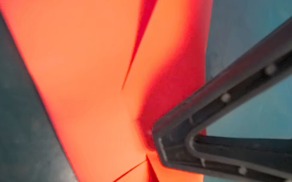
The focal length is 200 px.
Distance of the surface at column 90, row 100 from the lens? Use cm. 7.4
the depth at the paper seen at column 78, row 31? Use cm. 7.0
How far does the surface at column 91, row 87 lie from the point of view of this shot? Use cm. 7.4
Measure the straight-line distance from the surface at column 91, row 87 to the paper seen at column 78, row 31. Use cm. 1.7
Depth of the surface at column 168, row 165 from the viewer? Use cm. 7.6
